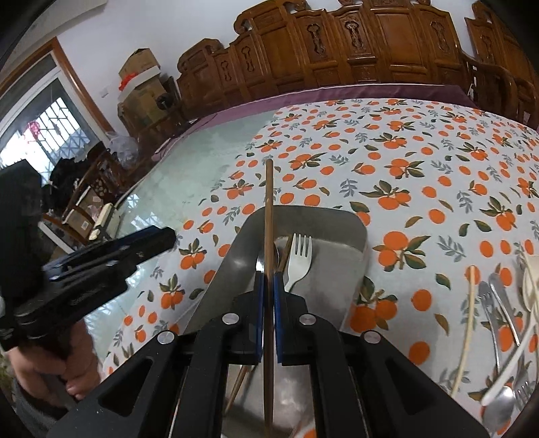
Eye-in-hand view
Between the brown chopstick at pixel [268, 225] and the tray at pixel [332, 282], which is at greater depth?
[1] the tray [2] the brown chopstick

1

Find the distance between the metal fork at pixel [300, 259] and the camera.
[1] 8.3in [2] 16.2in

1

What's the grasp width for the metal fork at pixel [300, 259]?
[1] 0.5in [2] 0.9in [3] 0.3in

2

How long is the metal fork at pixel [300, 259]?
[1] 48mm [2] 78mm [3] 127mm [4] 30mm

1

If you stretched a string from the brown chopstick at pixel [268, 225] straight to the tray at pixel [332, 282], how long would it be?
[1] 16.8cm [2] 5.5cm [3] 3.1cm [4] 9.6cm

4

